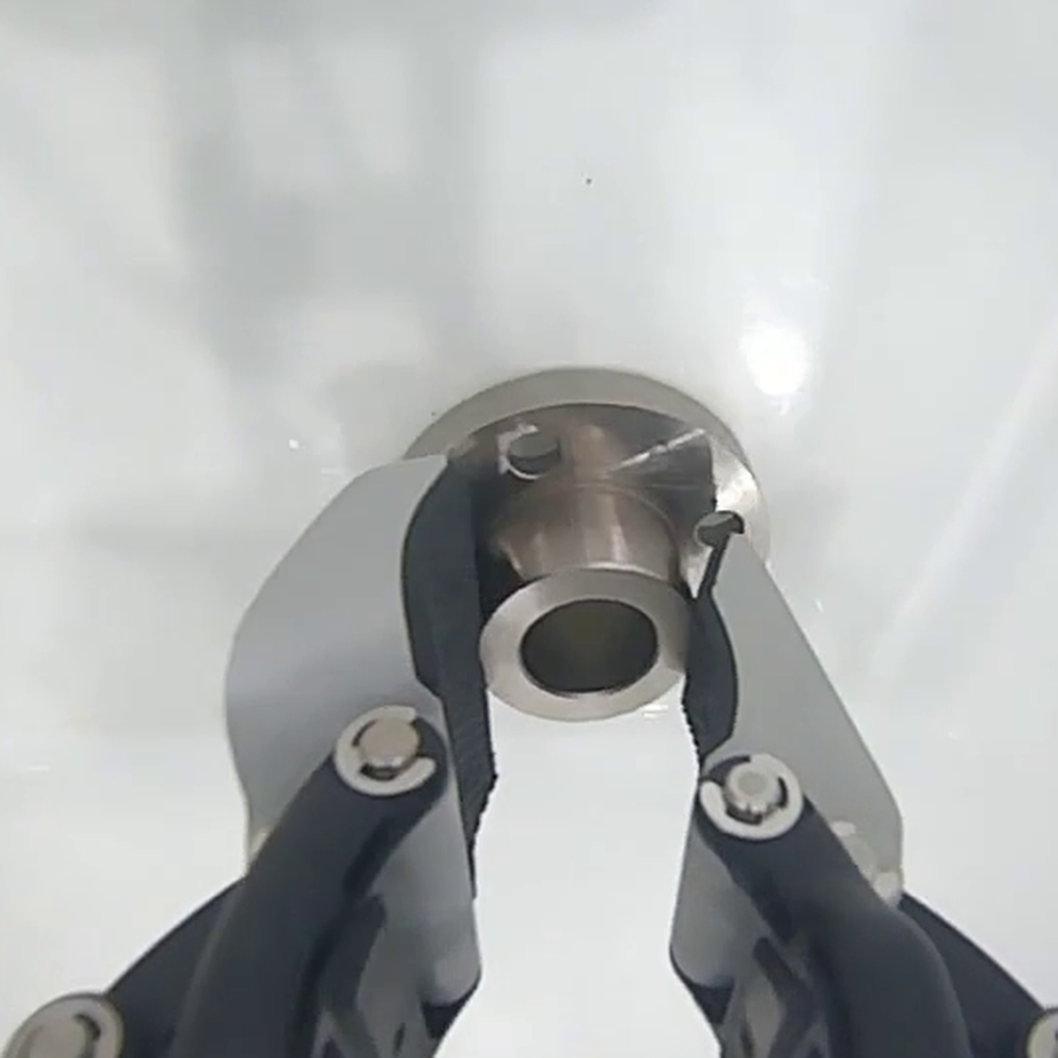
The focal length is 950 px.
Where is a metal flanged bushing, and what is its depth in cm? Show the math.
Position in the image: (599, 473)
Endpoints: (551, 372), (659, 695)
Apparent size = √((659 − 551)² + (695 − 372)²) = 341 px
Physical size ≈ 4.9 cm
Distance = focal length × physical size ÷ apparent size = 950 × 4.9 ÷ 341 = 13.7 cm
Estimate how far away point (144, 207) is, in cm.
10.2
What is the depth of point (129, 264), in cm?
10.6
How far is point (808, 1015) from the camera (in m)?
0.075
